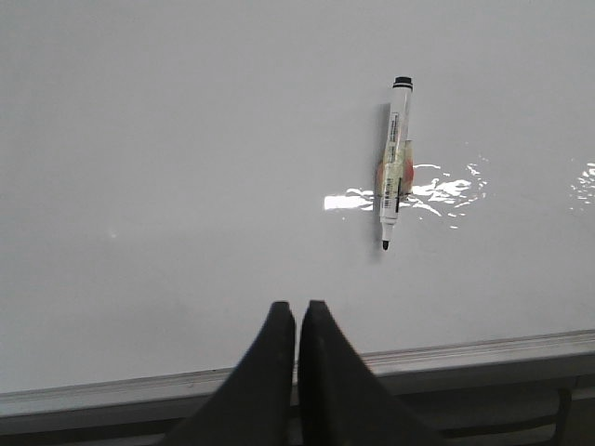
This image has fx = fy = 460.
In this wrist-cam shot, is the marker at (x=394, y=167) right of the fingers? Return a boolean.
True
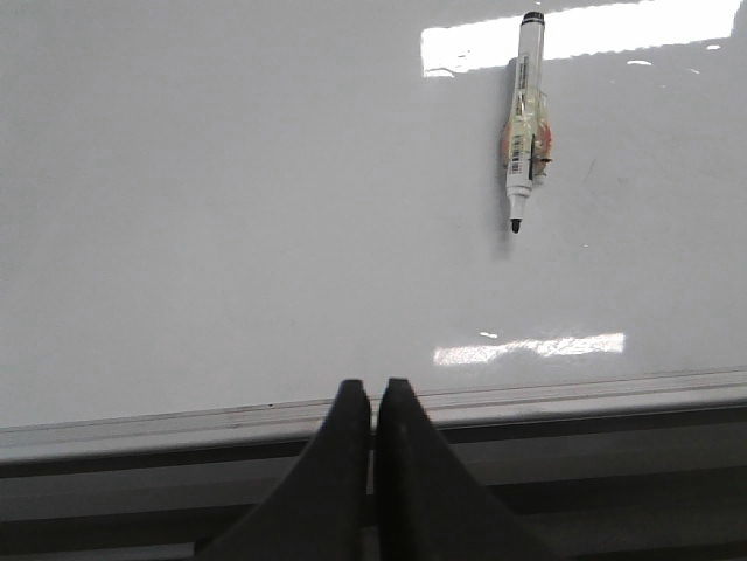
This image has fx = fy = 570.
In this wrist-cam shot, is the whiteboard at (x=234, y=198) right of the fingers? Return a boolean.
False
